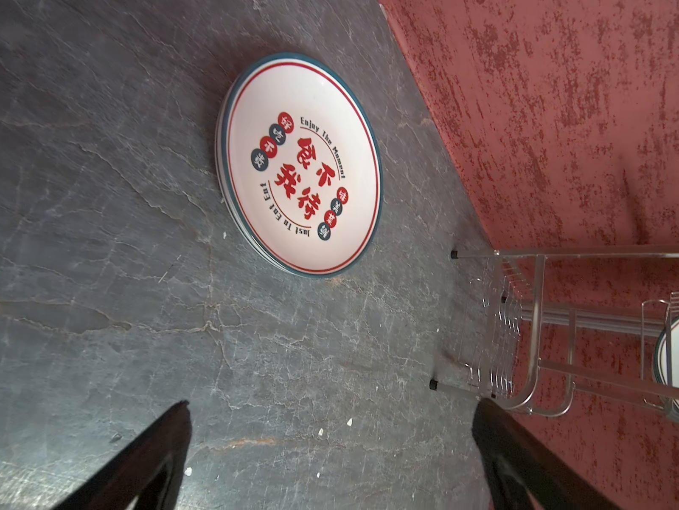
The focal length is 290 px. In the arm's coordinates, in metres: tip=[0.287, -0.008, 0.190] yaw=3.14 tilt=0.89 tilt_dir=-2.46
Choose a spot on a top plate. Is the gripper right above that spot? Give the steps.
Top plate: pixel (297, 147)
Where the gripper would land: (174, 329)
Gap right in the picture: about 0.106 m
Gap up in the picture: about 0.159 m
Picture right, in the arm's axes = (cos(yaw), sin(yaw)) = (cos(3.14), sin(3.14)) = (-1.000, 0.002)
Picture up, in the arm's axes = (-sin(yaw), cos(yaw)) = (-0.002, -1.000)
Move = gap right * picture right + gap up * picture up = 0.106 * (-1.000, 0.002) + 0.159 * (-0.002, -1.000) = (-0.106, -0.159) m
Goal = tip + move = (0.287, -0.008) + (-0.106, -0.159) = (0.181, -0.167) m
Length of the move = sqrt((-0.106)^2 + (-0.159)^2) = 0.191 m
Lined up (within 0.02 m)? 0.191 >= 0.02, so no
